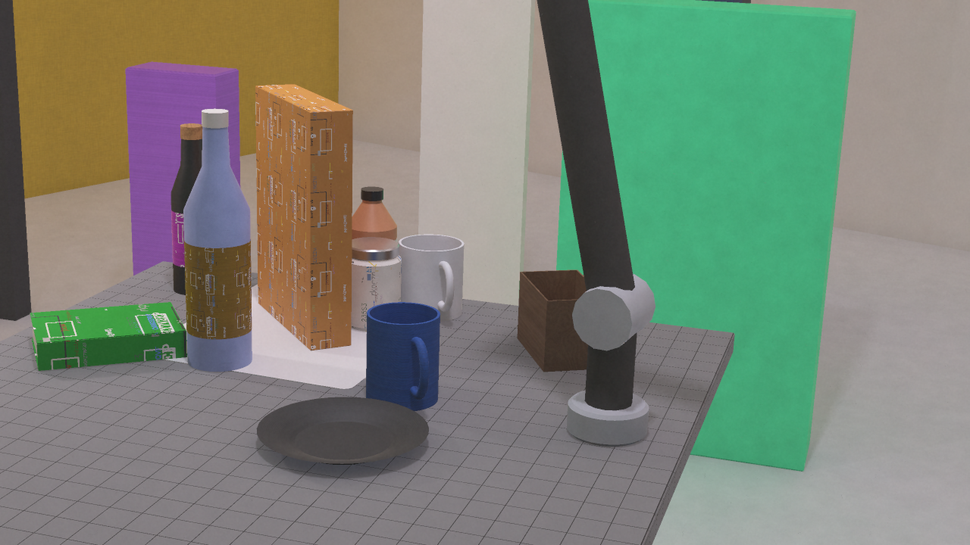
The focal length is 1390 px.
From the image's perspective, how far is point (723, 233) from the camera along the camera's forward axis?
279.2cm

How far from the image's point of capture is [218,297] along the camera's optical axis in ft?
5.242

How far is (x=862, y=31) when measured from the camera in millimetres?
4707

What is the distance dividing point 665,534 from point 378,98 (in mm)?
3742

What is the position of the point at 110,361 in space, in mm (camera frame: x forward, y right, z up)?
(1633, -441, -105)

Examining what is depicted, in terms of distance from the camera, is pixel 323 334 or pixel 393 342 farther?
pixel 323 334

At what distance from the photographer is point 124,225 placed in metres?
4.593

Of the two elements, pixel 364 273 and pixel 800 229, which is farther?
pixel 800 229

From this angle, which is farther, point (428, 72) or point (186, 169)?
point (428, 72)

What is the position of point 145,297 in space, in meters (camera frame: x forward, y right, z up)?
(1.889, -0.462, -0.035)

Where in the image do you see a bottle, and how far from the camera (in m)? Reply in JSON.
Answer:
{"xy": [217, 258], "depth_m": 1.585}

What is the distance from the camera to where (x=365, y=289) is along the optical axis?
175.9 cm

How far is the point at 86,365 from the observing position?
63.95 inches

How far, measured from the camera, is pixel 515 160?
10.422ft

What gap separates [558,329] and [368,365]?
248mm

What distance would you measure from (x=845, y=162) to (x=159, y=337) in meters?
3.619

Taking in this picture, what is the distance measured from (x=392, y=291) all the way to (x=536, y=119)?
3.854 meters

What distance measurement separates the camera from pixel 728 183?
9.062 feet
